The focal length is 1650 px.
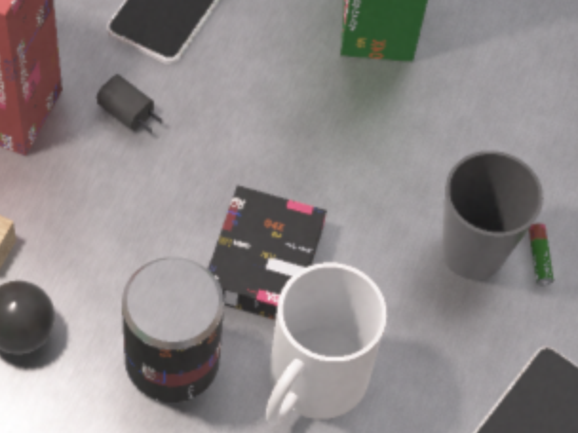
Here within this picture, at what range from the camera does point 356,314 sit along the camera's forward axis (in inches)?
49.55

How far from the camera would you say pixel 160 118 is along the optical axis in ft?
4.499

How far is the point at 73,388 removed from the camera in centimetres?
126.9

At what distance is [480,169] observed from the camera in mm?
1297

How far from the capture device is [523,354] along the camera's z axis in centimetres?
130.9

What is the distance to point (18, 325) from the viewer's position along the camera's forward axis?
1235mm

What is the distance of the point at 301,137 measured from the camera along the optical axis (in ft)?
4.561

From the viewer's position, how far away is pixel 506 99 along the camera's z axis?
1.422 meters

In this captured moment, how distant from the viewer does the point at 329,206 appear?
4.465 feet
